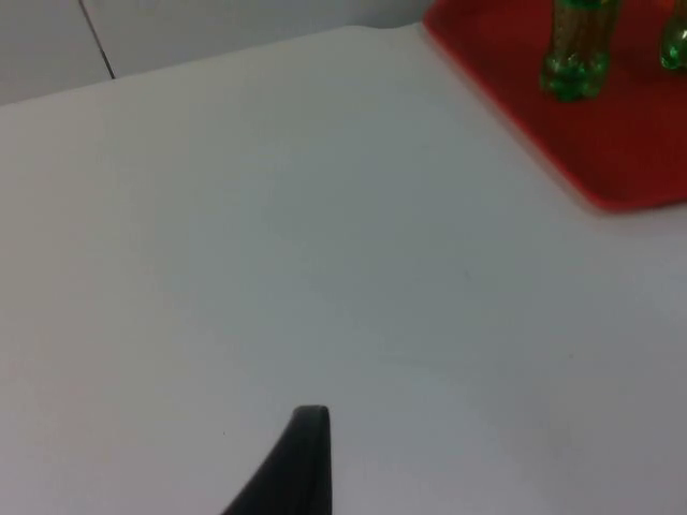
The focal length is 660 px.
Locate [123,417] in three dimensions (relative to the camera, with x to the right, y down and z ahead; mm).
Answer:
(-152, 101, 451)

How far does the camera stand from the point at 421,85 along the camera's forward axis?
0.669 metres

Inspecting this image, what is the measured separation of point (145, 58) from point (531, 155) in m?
0.420

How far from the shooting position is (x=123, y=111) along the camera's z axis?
68.7 cm

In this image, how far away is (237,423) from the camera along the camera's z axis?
44.1 centimetres

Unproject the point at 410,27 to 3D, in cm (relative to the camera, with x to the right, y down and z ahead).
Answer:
(7.1, -27.2, 74.3)

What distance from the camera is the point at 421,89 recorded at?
665mm

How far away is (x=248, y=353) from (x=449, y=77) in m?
0.367

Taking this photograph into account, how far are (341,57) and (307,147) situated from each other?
15.1 cm

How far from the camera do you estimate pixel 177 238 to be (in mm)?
559

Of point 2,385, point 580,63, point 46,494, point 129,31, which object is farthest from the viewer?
point 129,31

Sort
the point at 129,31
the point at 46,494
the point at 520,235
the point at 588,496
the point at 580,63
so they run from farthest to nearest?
the point at 129,31, the point at 580,63, the point at 520,235, the point at 46,494, the point at 588,496

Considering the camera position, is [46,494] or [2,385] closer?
[46,494]

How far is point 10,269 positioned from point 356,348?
30.3cm

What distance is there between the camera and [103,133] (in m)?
0.664

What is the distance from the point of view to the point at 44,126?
0.681m

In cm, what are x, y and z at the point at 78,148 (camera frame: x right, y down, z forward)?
(-26.4, -11.9, 65.2)

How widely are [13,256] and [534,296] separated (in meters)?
0.427

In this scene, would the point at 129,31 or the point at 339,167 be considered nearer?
the point at 339,167

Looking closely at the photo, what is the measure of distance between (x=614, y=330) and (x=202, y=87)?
0.478m

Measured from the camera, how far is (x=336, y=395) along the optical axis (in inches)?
17.63

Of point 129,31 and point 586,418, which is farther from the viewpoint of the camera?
point 129,31

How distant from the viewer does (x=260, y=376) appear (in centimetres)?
46.3
